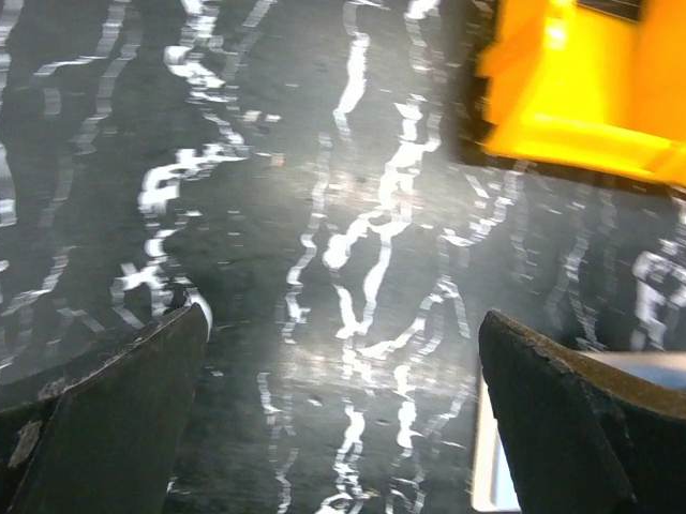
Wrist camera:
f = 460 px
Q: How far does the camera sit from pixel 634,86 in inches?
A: 11.9
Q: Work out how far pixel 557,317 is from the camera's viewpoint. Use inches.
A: 11.9
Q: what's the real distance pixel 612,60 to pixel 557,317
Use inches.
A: 6.8
